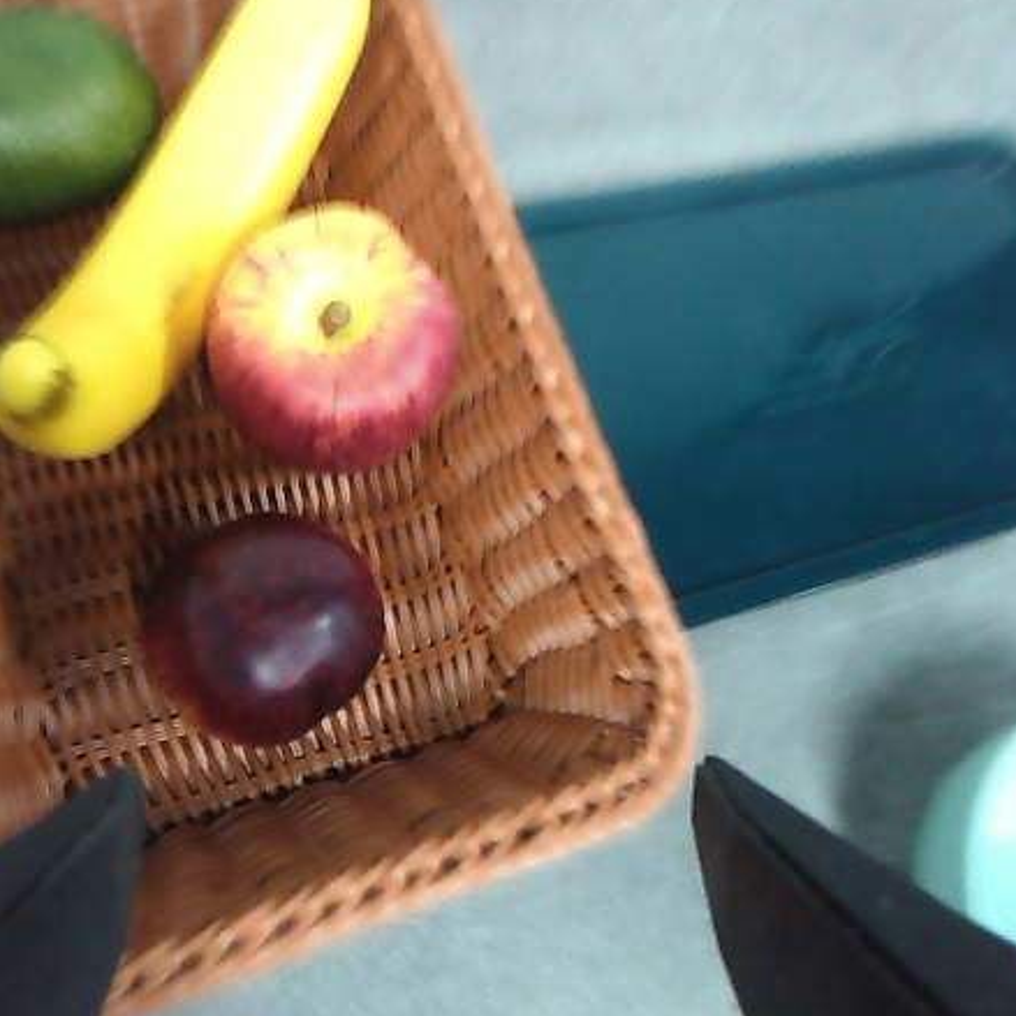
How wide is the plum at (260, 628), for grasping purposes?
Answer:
Roughly 6 cm.
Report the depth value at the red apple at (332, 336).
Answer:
Roughly 27 cm.
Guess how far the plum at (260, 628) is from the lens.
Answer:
Roughly 25 cm.
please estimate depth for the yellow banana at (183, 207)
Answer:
Roughly 29 cm.
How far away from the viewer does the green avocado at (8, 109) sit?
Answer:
Roughly 29 cm.
